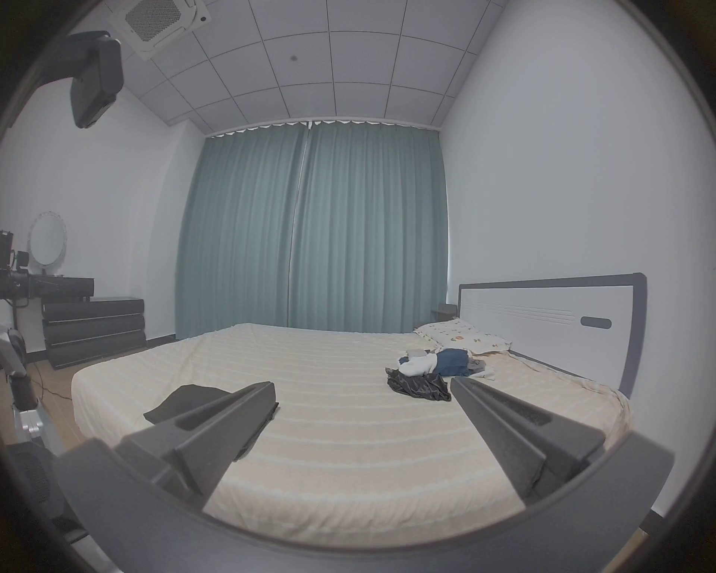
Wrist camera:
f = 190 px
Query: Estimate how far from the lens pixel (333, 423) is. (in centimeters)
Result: ~45.9 cm
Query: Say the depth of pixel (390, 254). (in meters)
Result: ~1.986 m
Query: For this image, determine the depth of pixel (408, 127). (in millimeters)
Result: ~2002 mm
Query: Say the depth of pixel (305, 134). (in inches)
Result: ~77.9 in
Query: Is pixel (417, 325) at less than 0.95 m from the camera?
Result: No
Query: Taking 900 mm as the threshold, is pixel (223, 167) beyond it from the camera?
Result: Yes
